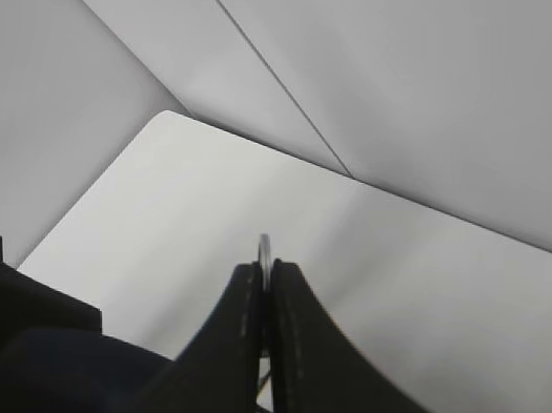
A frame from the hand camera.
Depth to pixel (495, 394), please.
(1) 24.4 cm
(2) 8.2 cm
(3) 42.1 cm
(4) 14.2 cm
(1)
Do you think pixel (120, 84) or pixel (436, 304) is closer to the camera?
(1) pixel (120, 84)
(2) pixel (436, 304)
(2)
Length of the straight line joining pixel (436, 304) and pixel (24, 143)?
(1) 120.2 cm
(2) 25.6 cm
(3) 260.4 cm
(4) 55.4 cm
(4)
What distance separates pixel (162, 346) from the camera?
(1) 40.9 cm
(2) 87.4 cm
(3) 186.8 cm
(4) 399.3 cm
(1)
What's the z-distance of pixel (506, 99) from the camera?
(1) 42.4 cm
(2) 19.3 cm
(2)
Next: pixel (24, 143) or pixel (199, 165), which is closer to the camera?
(1) pixel (199, 165)
(2) pixel (24, 143)
(1)
